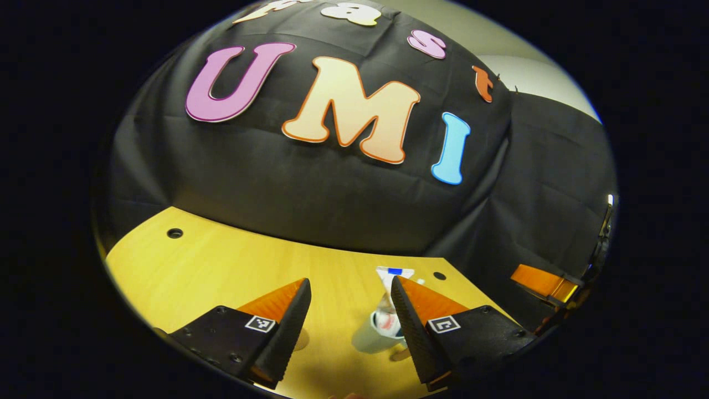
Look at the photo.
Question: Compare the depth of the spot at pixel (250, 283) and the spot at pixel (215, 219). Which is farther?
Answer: The spot at pixel (215, 219)

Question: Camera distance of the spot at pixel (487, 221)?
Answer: Approx. 648 mm

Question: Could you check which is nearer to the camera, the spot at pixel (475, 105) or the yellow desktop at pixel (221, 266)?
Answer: The yellow desktop at pixel (221, 266)

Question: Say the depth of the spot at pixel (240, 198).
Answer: Approx. 405 mm

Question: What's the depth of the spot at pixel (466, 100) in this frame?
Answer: Approx. 479 mm

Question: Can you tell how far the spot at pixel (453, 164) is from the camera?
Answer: Approx. 549 mm

